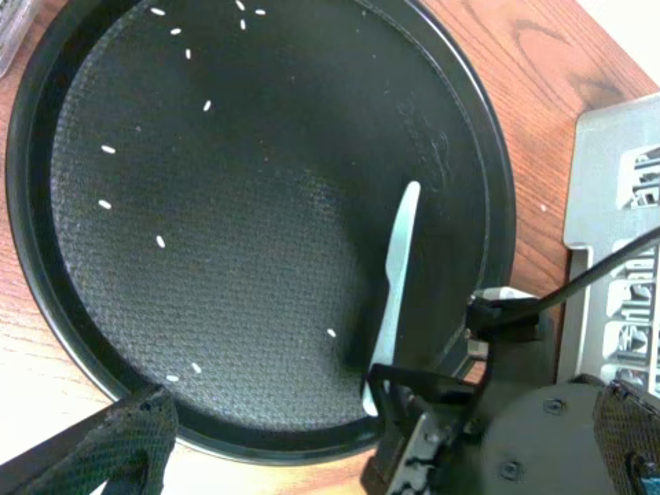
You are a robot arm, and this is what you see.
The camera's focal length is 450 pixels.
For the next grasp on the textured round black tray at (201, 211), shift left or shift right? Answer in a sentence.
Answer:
The side of the gripper that the textured round black tray at (201, 211) is on is the left.
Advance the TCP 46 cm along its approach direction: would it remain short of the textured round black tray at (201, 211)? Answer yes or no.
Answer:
No
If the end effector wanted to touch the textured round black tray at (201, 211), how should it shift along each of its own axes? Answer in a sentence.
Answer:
The hand-frame displacement from the fingertips to the textured round black tray at (201, 211) is 11.6 cm to the left, 2.9 cm down and 18.9 cm forward.
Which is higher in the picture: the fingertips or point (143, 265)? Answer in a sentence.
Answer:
In the picture, point (143, 265) appears higher than the fingertips.
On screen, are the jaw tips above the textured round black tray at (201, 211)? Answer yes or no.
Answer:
No.
